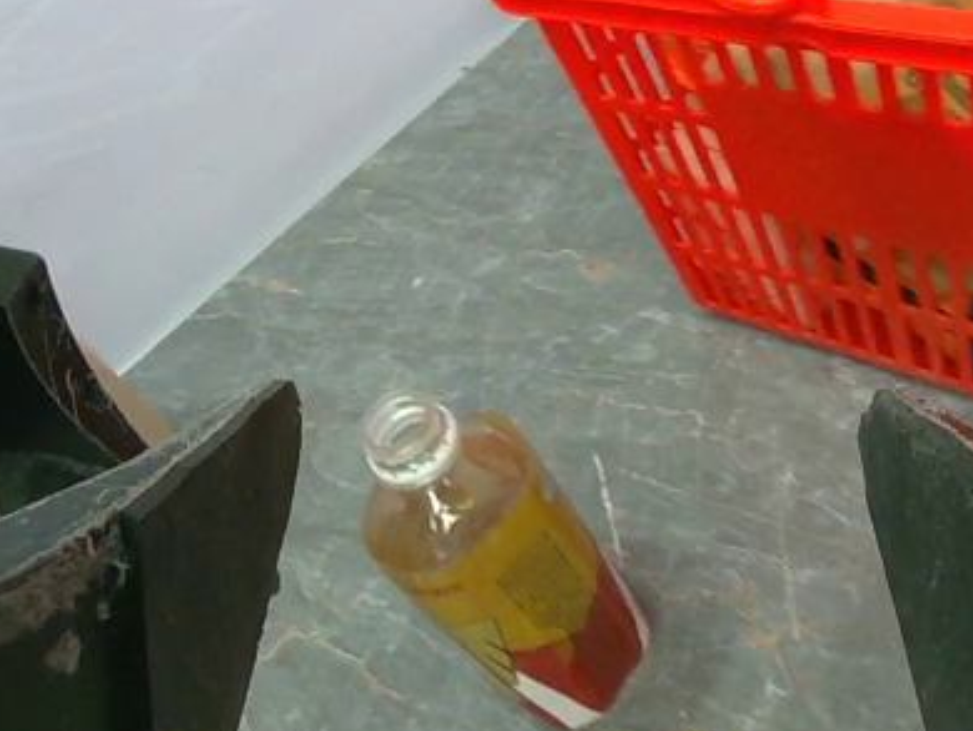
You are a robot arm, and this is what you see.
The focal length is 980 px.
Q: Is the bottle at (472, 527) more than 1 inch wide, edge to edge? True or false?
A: True.
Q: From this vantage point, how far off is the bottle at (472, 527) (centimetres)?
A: 32.3 centimetres.
